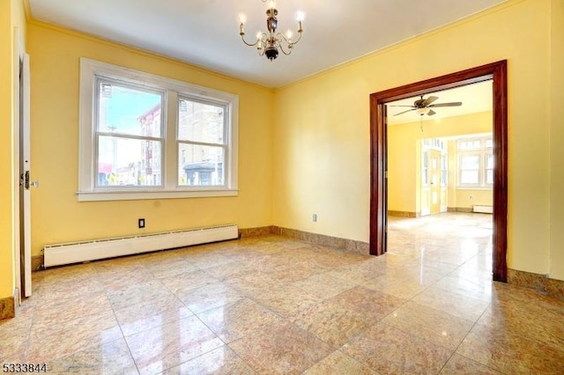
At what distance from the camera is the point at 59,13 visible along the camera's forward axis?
2.80 meters

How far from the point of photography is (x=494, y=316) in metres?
1.96

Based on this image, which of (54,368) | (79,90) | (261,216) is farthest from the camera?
(261,216)

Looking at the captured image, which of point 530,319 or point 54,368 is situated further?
point 530,319

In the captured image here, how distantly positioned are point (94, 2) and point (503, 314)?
14.8 feet

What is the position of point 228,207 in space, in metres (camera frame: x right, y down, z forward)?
(-0.91, 0.34, 4.55)

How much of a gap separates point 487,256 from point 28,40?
6115mm

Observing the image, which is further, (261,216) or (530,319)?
(261,216)

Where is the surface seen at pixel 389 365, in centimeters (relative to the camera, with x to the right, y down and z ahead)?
(57, 96, 142)

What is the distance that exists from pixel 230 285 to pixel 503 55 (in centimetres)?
350

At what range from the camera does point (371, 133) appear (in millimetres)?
3637

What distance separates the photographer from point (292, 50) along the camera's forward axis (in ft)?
11.8

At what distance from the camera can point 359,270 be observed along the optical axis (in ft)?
9.84

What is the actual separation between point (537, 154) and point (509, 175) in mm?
270

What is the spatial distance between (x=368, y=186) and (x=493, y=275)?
1649 millimetres

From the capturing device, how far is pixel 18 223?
2.14m

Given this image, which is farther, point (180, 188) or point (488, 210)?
point (488, 210)

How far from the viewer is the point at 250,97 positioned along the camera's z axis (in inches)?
190

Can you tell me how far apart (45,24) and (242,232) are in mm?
3712

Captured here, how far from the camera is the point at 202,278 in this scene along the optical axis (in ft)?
8.91

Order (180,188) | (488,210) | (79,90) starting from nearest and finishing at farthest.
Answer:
1. (79,90)
2. (180,188)
3. (488,210)

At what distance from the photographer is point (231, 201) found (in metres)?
4.58

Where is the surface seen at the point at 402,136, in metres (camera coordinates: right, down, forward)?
(3.53, -1.51, 7.79)
